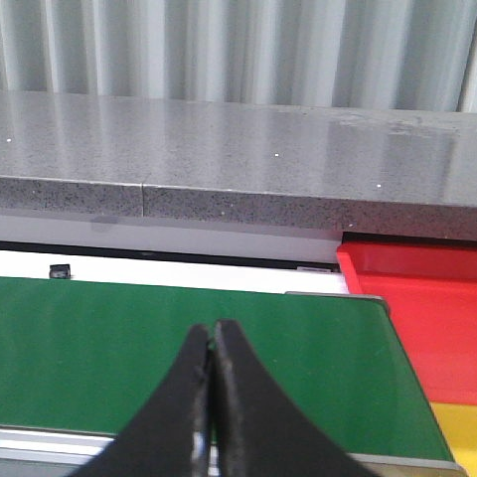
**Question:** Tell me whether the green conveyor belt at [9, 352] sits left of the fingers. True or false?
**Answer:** True.

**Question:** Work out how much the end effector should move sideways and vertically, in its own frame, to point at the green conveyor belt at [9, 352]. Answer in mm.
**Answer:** left 131; down 112

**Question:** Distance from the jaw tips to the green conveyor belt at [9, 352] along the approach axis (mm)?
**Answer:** 165

